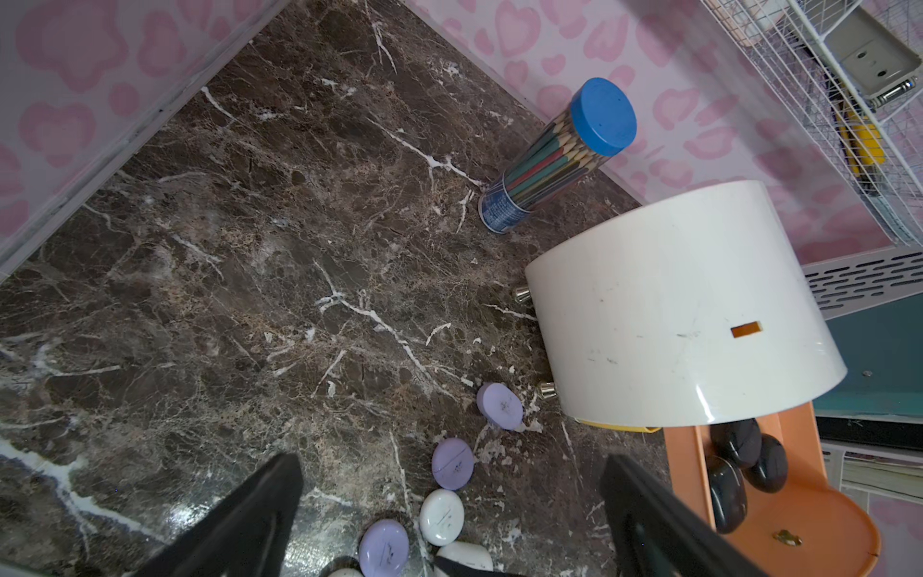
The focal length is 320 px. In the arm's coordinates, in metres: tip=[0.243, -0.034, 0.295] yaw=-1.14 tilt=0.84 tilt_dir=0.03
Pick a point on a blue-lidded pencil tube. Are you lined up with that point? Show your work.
Blue-lidded pencil tube: at (594, 129)
Spot straight below the gripper: (346, 411)
Offset right in the picture ≈ 0.169 m
Offset up in the picture ≈ 0.227 m
Picture right, in the arm's axes = (cos(yaw), sin(yaw)) = (cos(-1.14), sin(-1.14)) = (0.418, -0.909)
Picture up, in the arm's axes = (-sin(yaw), cos(yaw)) = (0.909, 0.418)
Move = offset right * picture right + offset up * picture up = 0.169 * (0.418, -0.909) + 0.227 * (0.909, 0.418) = (0.277, -0.059) m
Target = tip + move = (0.243, -0.034) + (0.277, -0.059) = (0.520, -0.093) m
Distance to move = sqrt(0.277^2 + (-0.059)^2) = 0.283 m
Lined up (within 0.02 m)? 0.283 >= 0.02, so no
